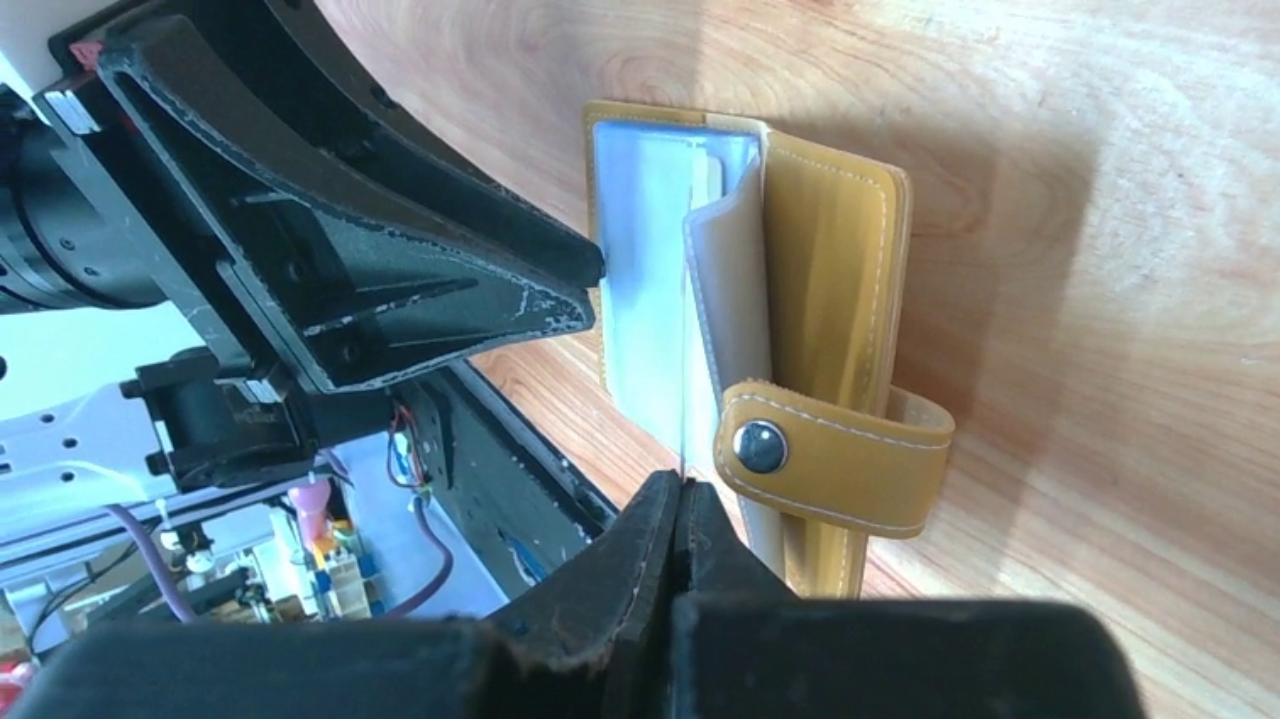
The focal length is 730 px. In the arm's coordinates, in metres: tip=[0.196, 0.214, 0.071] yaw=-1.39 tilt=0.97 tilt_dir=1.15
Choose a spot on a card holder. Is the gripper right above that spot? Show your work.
Card holder: pixel (750, 220)
Spot straight below the gripper: (869, 414)
Gap right in the picture ≈ -0.011 m
Gap up in the picture ≈ 0.050 m
Picture right, in the arm's axes = (cos(yaw), sin(yaw)) = (cos(-1.39), sin(-1.39)) = (0.180, -0.984)
Picture up, in the arm's axes = (-sin(yaw), cos(yaw)) = (0.984, 0.180)
Move = gap right * picture right + gap up * picture up = -0.011 * (0.180, -0.984) + 0.050 * (0.984, 0.180) = (0.047, 0.020) m
Target = tip + move = (0.196, 0.214) + (0.047, 0.020) = (0.243, 0.234) m
Length of the move = sqrt(0.047^2 + 0.020^2) = 0.051 m
Lined up (within 0.02 m)? 0.051 >= 0.02, so no
